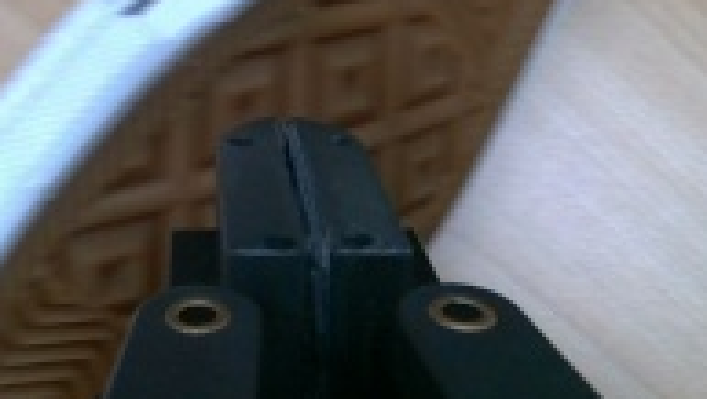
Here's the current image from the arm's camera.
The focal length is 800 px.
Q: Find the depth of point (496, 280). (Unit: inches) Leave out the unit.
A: 8.1
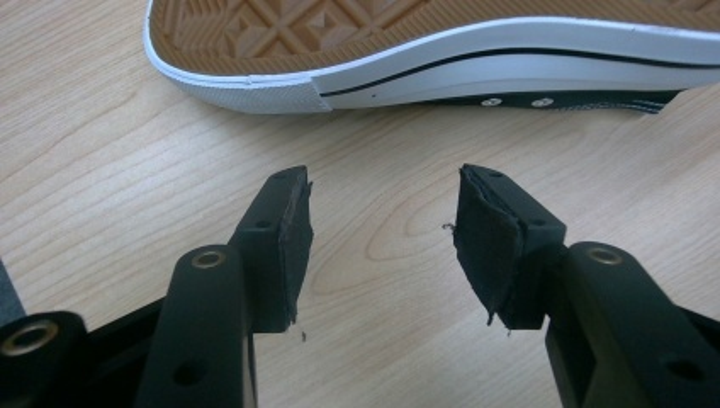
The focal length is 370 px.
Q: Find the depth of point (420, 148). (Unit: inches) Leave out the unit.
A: 7.3
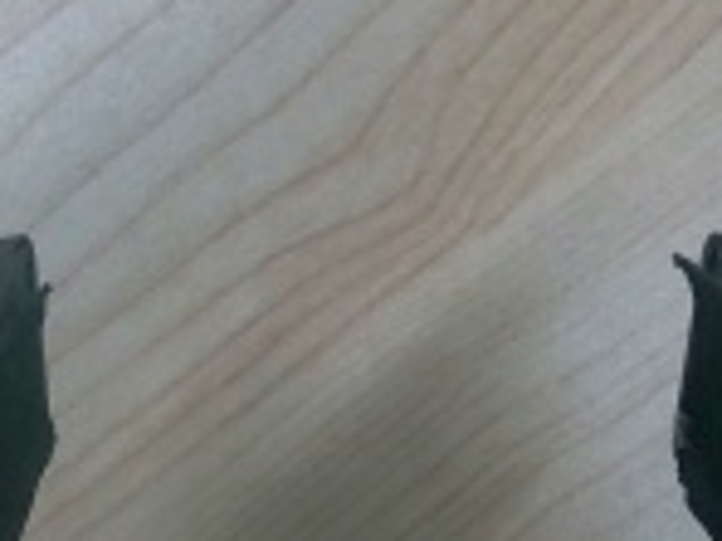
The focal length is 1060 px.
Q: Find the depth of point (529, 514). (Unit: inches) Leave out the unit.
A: 5.3
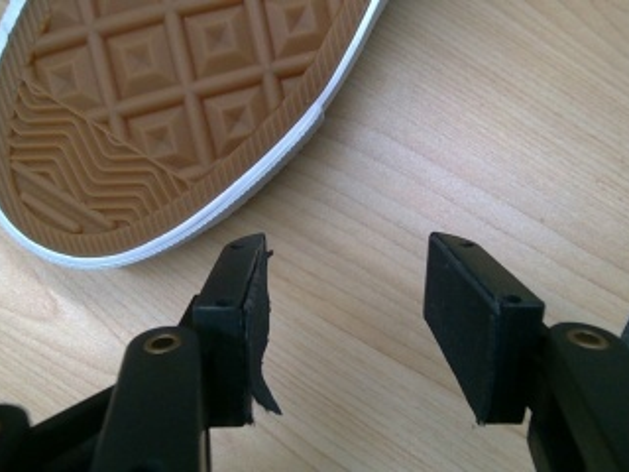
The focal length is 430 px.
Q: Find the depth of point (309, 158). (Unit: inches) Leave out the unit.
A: 6.8
